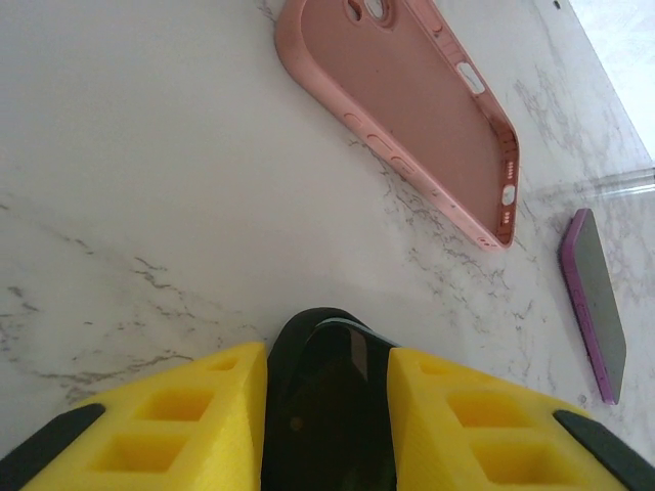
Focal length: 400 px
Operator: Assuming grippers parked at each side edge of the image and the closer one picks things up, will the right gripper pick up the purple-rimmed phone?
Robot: yes
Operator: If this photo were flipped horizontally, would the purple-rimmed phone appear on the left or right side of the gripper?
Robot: left
